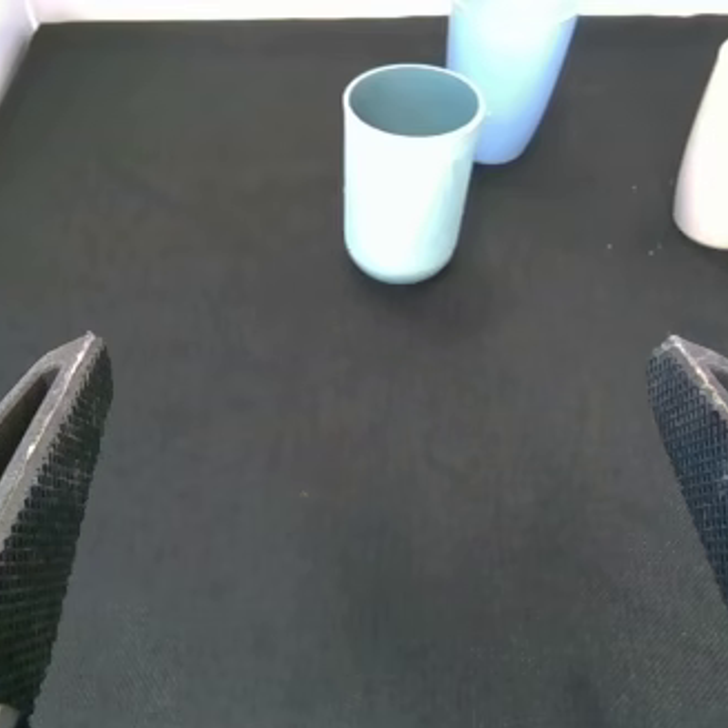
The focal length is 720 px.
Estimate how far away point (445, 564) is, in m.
0.31
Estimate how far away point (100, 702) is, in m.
0.28
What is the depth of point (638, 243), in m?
0.44
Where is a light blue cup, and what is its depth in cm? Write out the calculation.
Location: (411, 107)
Endpoints: (412, 65), (412, 280)
Apparent span = 280 - 65 = 215 px
Actual span ≈ 11.4 cm
Distance = focal length · actual span / apparent span = 720 · 11.4 / 215 = 38.2 cm
